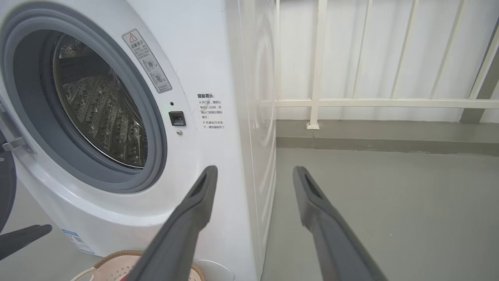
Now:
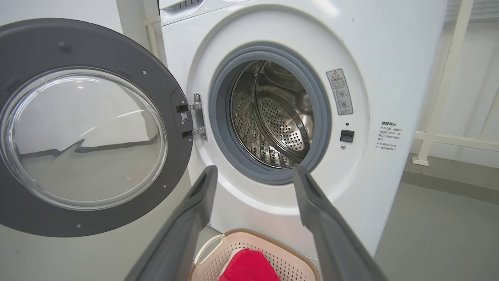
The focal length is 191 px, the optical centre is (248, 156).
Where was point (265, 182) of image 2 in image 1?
[123, 191]
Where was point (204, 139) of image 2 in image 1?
[31, 152]
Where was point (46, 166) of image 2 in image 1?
out of view
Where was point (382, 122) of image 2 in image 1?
[198, 95]
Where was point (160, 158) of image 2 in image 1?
out of view
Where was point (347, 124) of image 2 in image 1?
[171, 103]
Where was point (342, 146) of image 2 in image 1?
[178, 132]
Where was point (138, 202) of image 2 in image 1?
out of view
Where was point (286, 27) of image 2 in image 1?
out of view
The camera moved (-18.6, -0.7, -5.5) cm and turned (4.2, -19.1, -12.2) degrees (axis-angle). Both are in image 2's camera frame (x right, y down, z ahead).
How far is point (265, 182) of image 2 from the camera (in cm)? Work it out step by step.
Same point in image 1: (123, 191)
Lens distortion: small
Corrected for the turn = (123, 191) rotated by (-4.2, 19.1, 12.2) degrees = (194, 182)
Shift in x = 194 - 265 = -71 px
Pixels from centre = 194 - 248 = -54 px
Depth = (focal length * move right - pixels from centre * move ahead) / shift = (191 * (-18.6) - (-54) * (-5.5)) / (-71) = (-3552.6 - 297) / (-71) = -3849.6 / (-71) = 54.2 cm
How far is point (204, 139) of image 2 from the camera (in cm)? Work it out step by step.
Same point in image 1: (31, 152)
Lens distortion: too large to triangulate
Depth ≈ 62.2 cm
